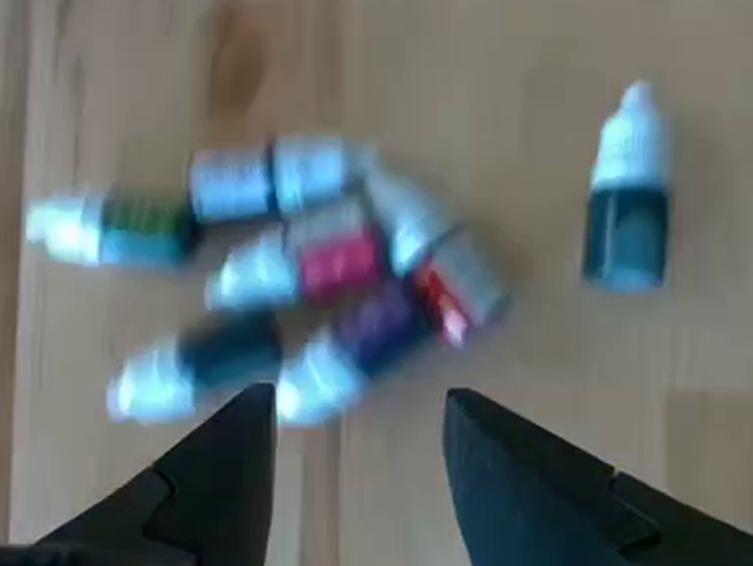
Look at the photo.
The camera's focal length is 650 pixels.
In the camera view, is neither 'the gripper is right of the small dark food coloring bottle near x=627, y=212' nor 'the small dark food coloring bottle near x=627, y=212 is left of the gripper' false?
no
Assuming grippers parked at each side edge of the image and the closer one picks things up, will the left gripper pick up the white cap near x=633, y=164?
no
If the camera panned right, would the white cap near x=633, y=164's distance from the centre of the view grow?
no
